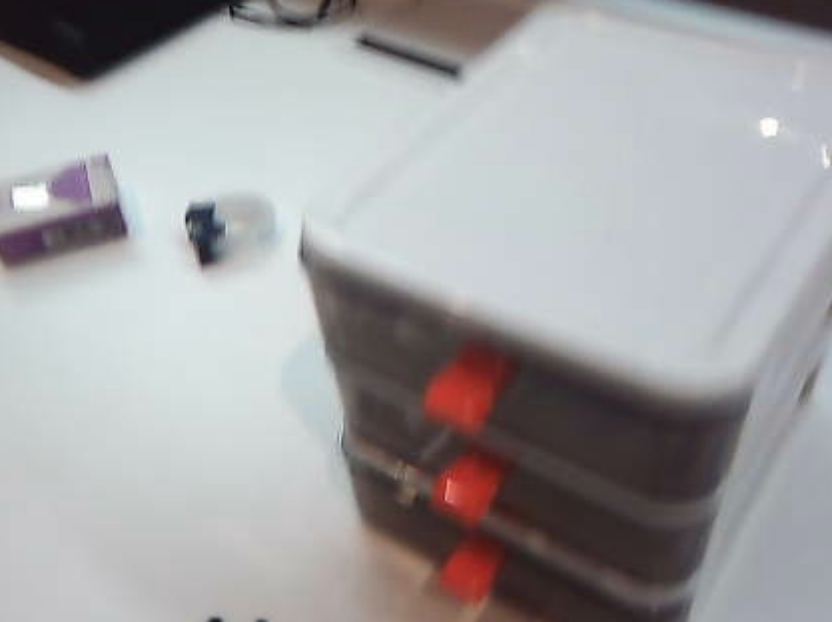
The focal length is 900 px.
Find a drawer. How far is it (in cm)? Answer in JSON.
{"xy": [613, 212], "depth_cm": 25.3}
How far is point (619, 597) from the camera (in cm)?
28.5
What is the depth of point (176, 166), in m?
0.592
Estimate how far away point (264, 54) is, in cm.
68.6
